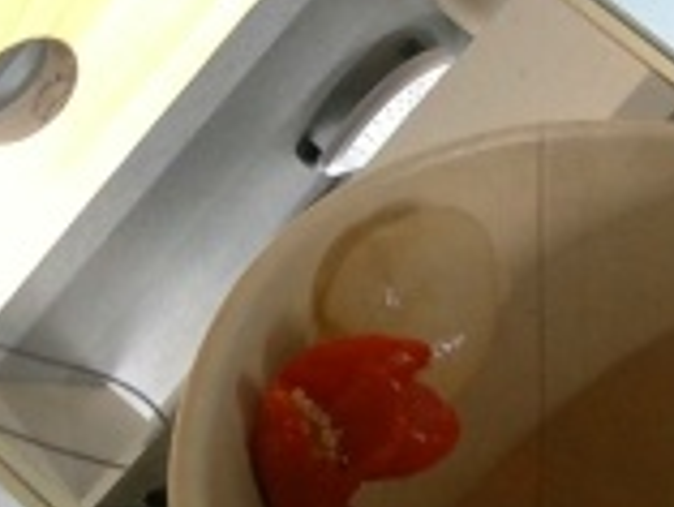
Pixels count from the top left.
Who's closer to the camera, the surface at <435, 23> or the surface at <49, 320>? surface at <49, 320>
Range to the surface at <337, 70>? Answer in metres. 1.93
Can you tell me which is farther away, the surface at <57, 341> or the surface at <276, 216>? surface at <276, 216>
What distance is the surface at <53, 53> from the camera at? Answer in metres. 0.39
